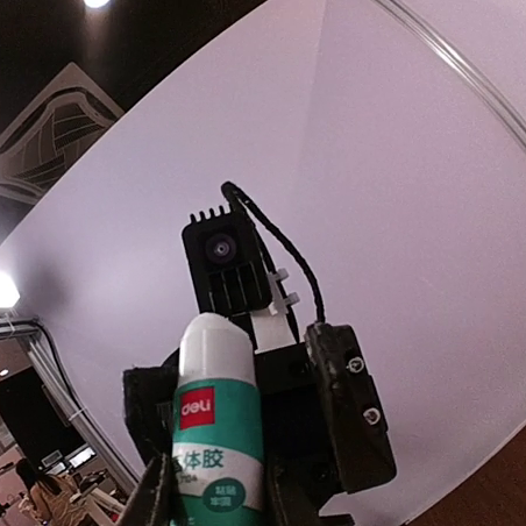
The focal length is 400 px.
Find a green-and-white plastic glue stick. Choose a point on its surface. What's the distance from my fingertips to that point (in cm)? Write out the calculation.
Where the fingertips would meet: pixel (217, 478), depth ≈ 9.2 cm
Green-and-white plastic glue stick: pixel (217, 439), depth ≈ 8.4 cm
Ahead = object depth - fingertip depth = 8.4 - 9.2 = -0.8 cm
Right of the fingertips ≈ 0.0 cm
Down from the fingertips ≈ -1.6 cm
Straight-line distance = sqrt(ahead^2 + right^2 + down^2) = sqrt((-0.8)^2 + 0.0^2 + (-1.6)^2) = 1.8 cm
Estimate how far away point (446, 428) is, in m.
0.578
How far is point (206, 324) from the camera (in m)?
0.110
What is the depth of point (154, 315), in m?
0.700
